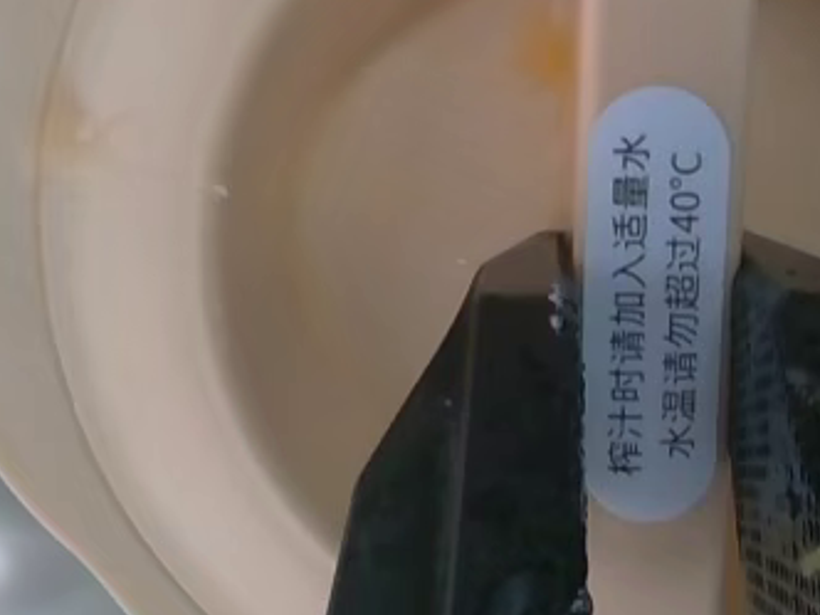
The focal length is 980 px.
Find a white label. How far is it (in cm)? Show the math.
Position in the image: (655, 253)
Edge pixels: (646, 520), (661, 88)
Span in pixels = √((661 - 646)² + (520 - 88)²) = 432 px
Actual span ≈ 4.1 cm
Distance = focal length × actual span / span in pixels = 980 × 4.1 / 432 = 9.3 cm
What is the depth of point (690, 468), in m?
0.09
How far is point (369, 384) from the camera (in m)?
0.12
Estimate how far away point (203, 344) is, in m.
0.10
